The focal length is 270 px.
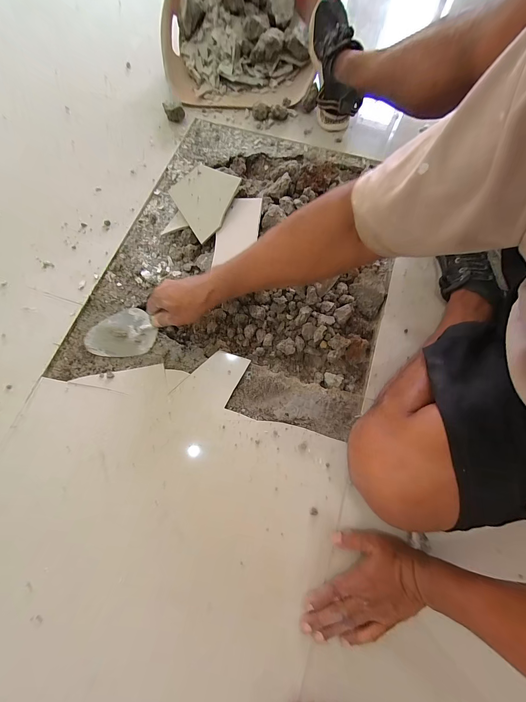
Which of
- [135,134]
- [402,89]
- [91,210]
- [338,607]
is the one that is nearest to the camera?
[338,607]

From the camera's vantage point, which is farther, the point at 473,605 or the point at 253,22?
the point at 253,22

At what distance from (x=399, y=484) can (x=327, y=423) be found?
182 mm

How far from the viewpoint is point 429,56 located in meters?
0.458

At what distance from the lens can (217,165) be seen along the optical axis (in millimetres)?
689

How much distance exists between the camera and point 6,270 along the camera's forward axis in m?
0.574

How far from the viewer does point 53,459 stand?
1.538 ft

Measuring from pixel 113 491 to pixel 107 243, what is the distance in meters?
0.513

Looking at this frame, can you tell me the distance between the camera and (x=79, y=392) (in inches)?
19.69

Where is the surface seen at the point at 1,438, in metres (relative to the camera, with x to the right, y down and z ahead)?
(-0.471, 0.157, 0.480)

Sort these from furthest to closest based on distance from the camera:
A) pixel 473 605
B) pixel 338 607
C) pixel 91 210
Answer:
pixel 91 210 → pixel 338 607 → pixel 473 605

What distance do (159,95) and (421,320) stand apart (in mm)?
903

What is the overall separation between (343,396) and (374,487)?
0.631ft

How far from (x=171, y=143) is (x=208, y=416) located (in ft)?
2.312

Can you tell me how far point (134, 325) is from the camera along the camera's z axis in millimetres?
537

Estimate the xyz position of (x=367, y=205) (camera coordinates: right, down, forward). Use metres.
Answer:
(0.106, -0.148, 0.270)

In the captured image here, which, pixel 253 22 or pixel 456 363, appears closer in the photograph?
pixel 456 363

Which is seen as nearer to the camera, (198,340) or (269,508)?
(269,508)

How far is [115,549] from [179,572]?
0.356 ft

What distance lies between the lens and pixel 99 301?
1.858 feet

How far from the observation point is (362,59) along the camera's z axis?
1.884 feet

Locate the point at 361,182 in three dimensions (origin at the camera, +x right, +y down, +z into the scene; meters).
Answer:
(0.106, -0.182, 0.287)

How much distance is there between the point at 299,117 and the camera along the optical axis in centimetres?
71.3
